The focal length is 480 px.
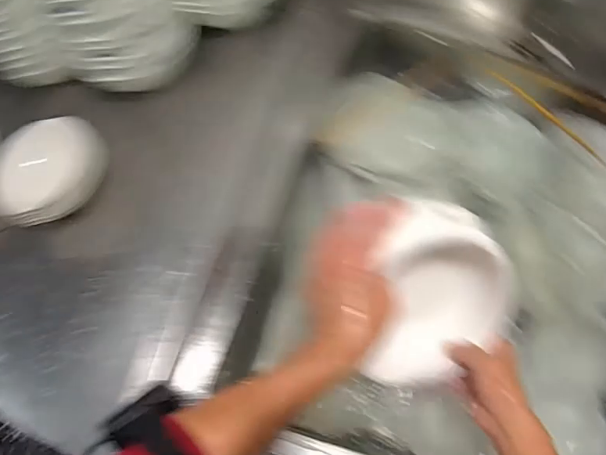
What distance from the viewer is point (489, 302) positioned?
1.517 feet

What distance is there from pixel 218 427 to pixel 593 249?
0.52 metres

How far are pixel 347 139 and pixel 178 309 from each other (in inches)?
13.00

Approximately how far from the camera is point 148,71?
0.62 meters

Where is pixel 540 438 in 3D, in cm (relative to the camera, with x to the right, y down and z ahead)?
(22.2, 18.2, 37.0)

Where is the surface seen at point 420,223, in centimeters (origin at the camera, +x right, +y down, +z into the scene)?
(10.2, -0.5, 41.0)

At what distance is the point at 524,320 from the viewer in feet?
1.86

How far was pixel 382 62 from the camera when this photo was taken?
0.66m

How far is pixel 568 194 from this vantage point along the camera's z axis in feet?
1.96

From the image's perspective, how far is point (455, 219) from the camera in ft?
1.39

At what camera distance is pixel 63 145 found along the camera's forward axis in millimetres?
600

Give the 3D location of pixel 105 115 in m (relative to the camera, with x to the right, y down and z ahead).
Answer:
(-0.305, -0.190, 0.706)

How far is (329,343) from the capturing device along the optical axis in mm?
366

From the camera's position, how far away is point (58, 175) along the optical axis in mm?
576
